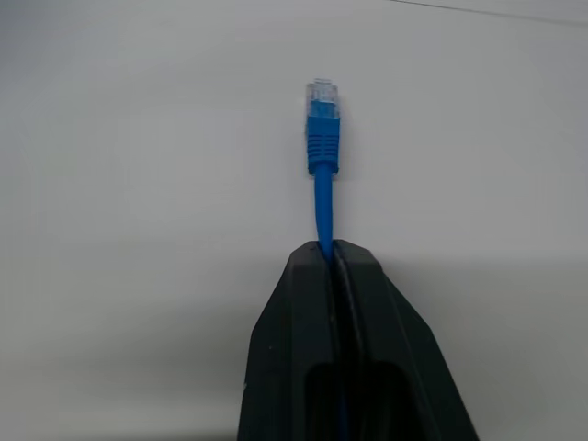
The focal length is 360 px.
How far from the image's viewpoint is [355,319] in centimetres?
6.6

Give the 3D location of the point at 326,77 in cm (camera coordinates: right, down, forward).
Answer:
(1.5, -5.6, 14.2)

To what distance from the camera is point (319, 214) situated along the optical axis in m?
0.11

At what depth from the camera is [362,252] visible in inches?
3.30

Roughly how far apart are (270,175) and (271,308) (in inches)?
2.30

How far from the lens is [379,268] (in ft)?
0.25

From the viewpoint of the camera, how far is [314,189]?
11.3cm

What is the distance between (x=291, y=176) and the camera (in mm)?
121

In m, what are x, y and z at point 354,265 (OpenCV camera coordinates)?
(0.014, 0.010, 0.076)

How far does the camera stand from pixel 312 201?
11.7cm

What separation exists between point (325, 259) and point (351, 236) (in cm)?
2.6

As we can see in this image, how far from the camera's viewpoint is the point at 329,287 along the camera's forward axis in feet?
0.24
